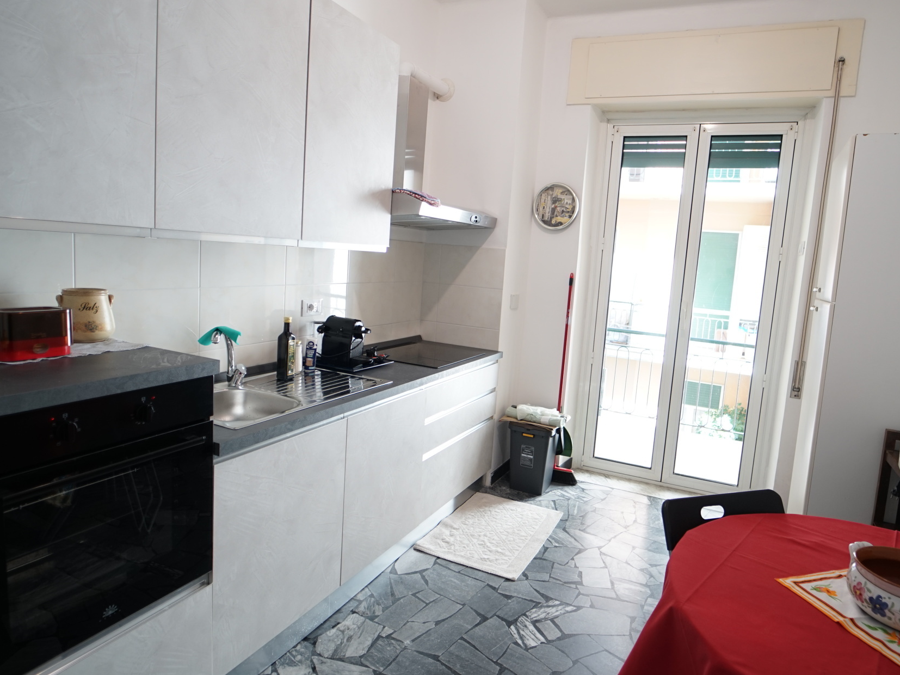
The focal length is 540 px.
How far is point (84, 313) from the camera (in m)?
1.667
